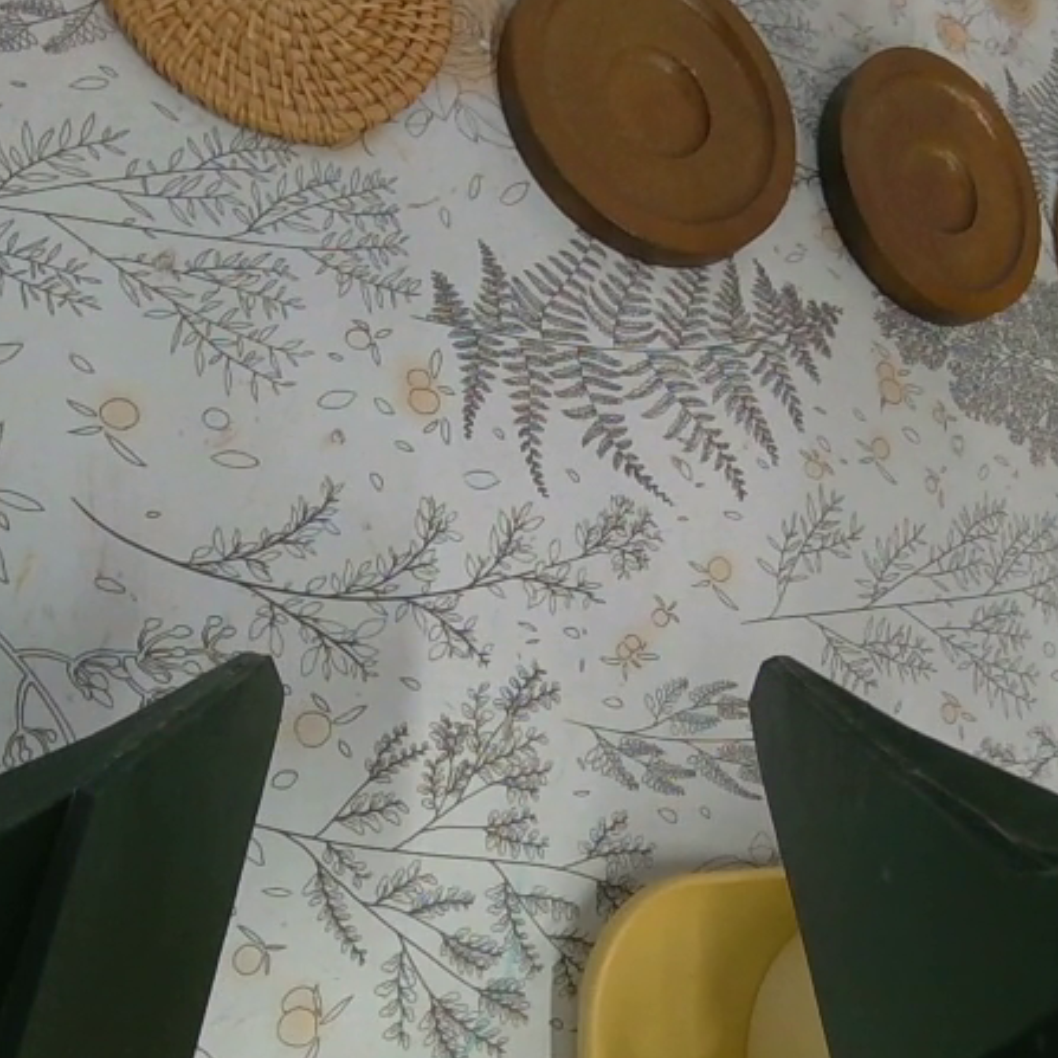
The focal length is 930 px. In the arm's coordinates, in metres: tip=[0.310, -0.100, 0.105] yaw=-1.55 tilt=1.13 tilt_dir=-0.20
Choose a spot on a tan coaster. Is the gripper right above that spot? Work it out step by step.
Tan coaster: at (311, 62)
Going straight down, the gripper lands at: (354, 705)
Gap right in the image: about -0.023 m
Gap up in the image: about 0.175 m
Image right, in the arm's axes = (cos(yaw), sin(yaw)) = (cos(-1.55), sin(-1.55)) = (0.021, -1.000)
Image up, in the arm's axes = (-sin(yaw), cos(yaw)) = (1.000, 0.021)
Move = gap right * image right + gap up * image up = -0.023 * (0.021, -1.000) + 0.175 * (1.000, 0.021) = (0.175, 0.027) m
Target = tip + move = (0.310, -0.100) + (0.175, 0.027) = (0.485, -0.073) m
Distance to move = sqrt(0.175^2 + 0.027^2) = 0.177 m
Lined up (within 0.02 m)? 0.177 >= 0.02, so no
